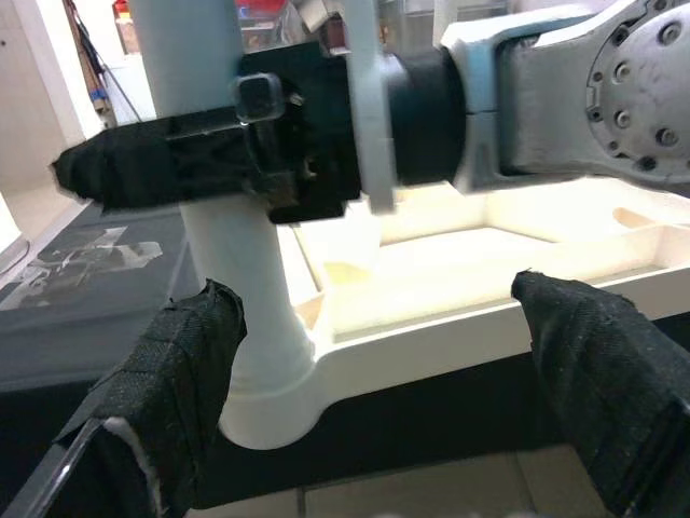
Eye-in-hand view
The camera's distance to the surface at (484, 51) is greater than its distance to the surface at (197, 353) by 2.2in.
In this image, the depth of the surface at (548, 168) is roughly 5.5in.
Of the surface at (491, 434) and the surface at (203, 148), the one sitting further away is the surface at (491, 434).
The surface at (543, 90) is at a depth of 5.1in.
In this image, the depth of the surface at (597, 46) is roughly 4.7in.
